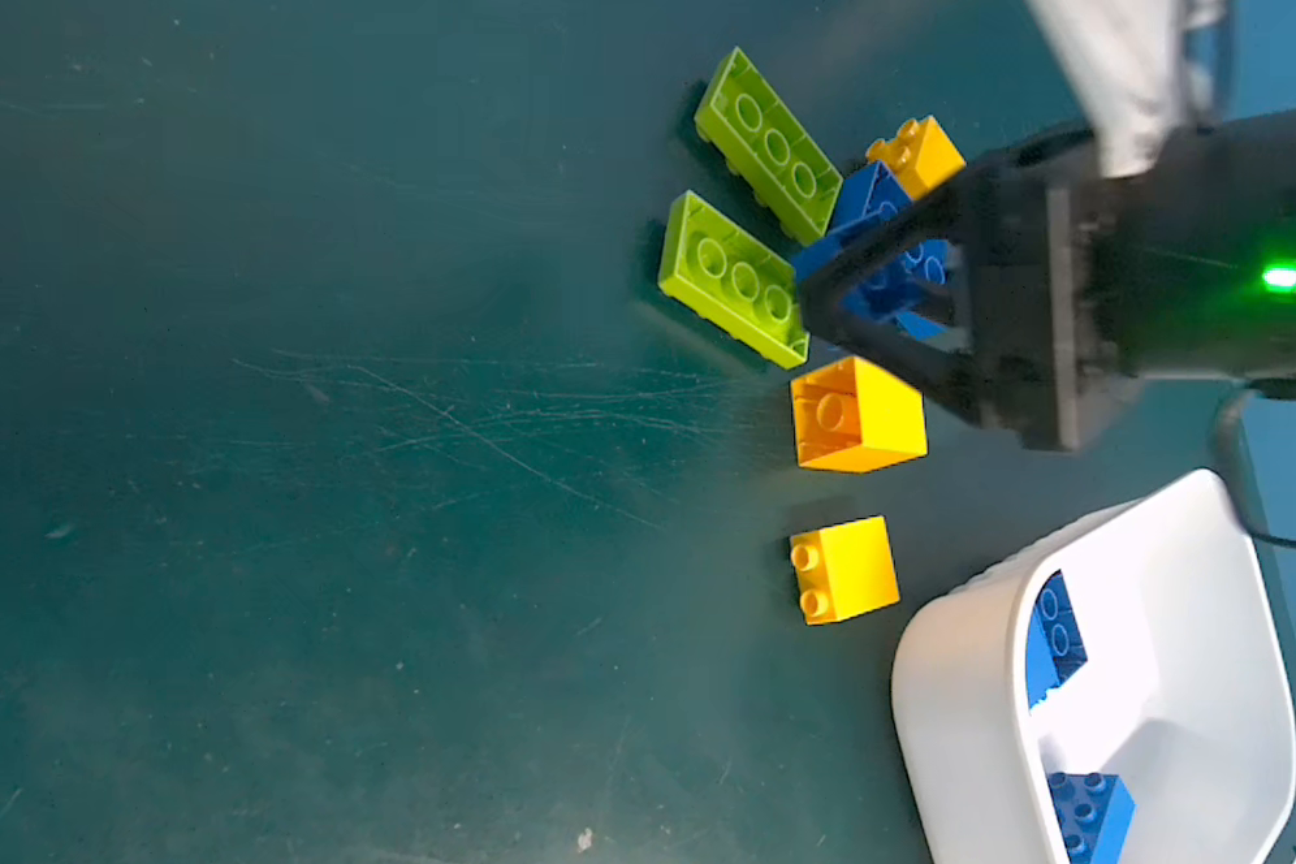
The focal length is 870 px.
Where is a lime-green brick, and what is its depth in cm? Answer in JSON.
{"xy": [743, 115], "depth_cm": 31.8}
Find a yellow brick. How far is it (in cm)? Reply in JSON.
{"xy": [856, 407], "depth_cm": 30.9}
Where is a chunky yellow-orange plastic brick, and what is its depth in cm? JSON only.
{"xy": [916, 137], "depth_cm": 35.3}
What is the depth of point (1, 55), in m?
0.19
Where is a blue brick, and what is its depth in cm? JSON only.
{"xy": [1091, 798], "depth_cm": 37.6}
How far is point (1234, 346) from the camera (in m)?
0.19
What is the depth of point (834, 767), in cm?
32.1
